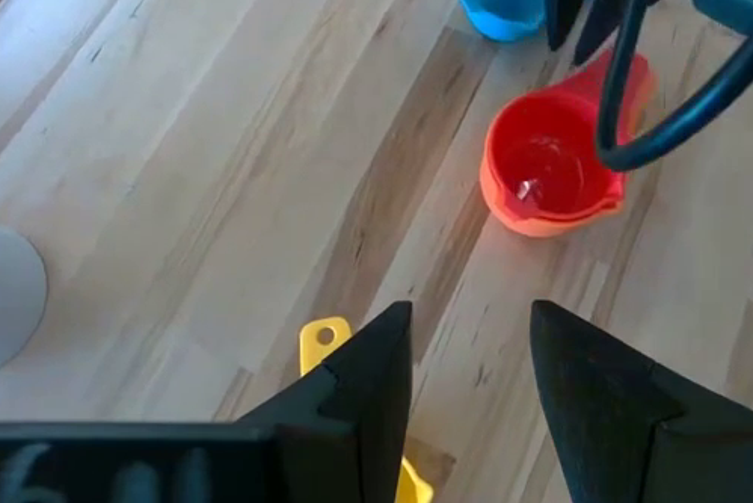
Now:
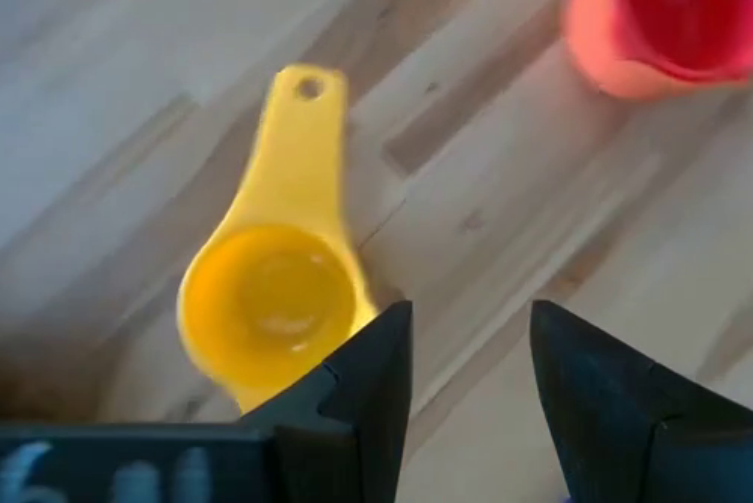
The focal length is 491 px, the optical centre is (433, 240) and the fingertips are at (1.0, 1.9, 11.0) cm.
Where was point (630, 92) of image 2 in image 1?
[553, 236]
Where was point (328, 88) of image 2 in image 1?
[337, 332]
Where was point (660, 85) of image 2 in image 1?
[561, 229]
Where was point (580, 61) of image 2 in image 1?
[509, 226]
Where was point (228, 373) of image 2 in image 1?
out of view
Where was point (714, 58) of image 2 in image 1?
[591, 199]
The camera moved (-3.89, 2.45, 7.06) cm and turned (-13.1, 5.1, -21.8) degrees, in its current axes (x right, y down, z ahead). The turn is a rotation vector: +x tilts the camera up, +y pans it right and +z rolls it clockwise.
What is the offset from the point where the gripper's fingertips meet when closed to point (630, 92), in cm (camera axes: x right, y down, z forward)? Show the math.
Same point in image 1: (553, 236)
Lens distortion: small
With the camera's turn undone = (553, 236) rotated by (13.1, -5.1, 21.8) degrees = (524, 163)
Shift in x = 524 - 630 = -106 px
Pixels from centre = 524 - 433 = 91 px
Depth = (focal length * move right - pixels from centre * move ahead) / shift = (491 * (-3.89) - 91 * 7.06) / (-106) = (-1909.99 - 642.46) / (-106) = -2552.45 / (-106) = 24.1 cm
Right of the camera = (x - centre x) * depth / focal length = (630 - 433) * 24.1 / 491 = 9.7 cm
Down from the camera = (y - centre y) * depth / focal length = (92 - 240) * 24.1 / 491 = -7.3 cm
From the fingertips = (right, down, depth) - fingertips = (9.7, -7.3, 24.1) - (1.0, 1.9, 11.0) = (8.7, -9.2, 13.1) cm
Between the fingers? no
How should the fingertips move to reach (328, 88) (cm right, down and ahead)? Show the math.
Same point in image 1: (337, 332)
Lens distortion: small
With the camera's turn undone = (337, 332) rotated by (13.1, -5.1, 21.8) degrees = (286, 171)
Shift in y = 171 - 88 = 83 px
Pixels from centre = 171 - 240 = -69 px
Depth = (focal length * move down - pixels from centre * move ahead) / shift = (491 * 2.45 - (-69) * 7.06) / 83 = (1202.95 - (-487.14)) / 83 = 1690.09 / 83 = 20.4 cm
Right of the camera = (x - centre x) * depth / focal length = (328 - 433) * 20.4 / 491 = -4.4 cm
Down from the camera = (y - centre y) * depth / focal length = (88 - 240) * 20.4 / 491 = -6.3 cm
From the fingertips = (right, down, depth) - fingertips = (-4.4, -6.3, 20.4) - (1.0, 1.9, 11.0) = (-5.4, -8.2, 9.4) cm
Between the fingers? no
